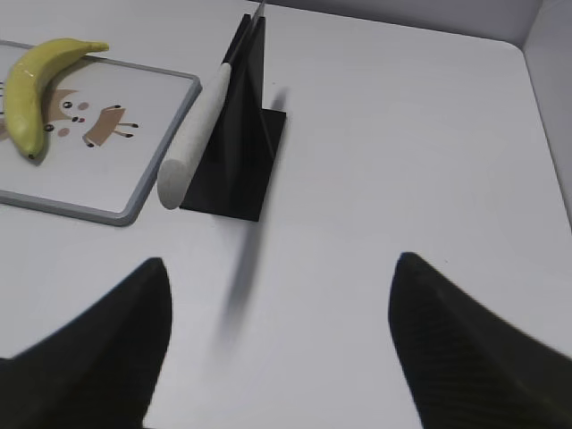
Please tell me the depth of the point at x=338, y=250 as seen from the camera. Roughly 0.411 m from the viewpoint.
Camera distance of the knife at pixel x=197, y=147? It's roughly 0.282 m from the lens.
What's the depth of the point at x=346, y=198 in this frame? It's roughly 0.450 m from the lens.
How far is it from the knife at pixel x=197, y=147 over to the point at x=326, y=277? Roughly 0.179 m.
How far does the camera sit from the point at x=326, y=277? Looks like 0.394 m.
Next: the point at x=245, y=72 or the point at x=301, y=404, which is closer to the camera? The nearer one is the point at x=301, y=404.
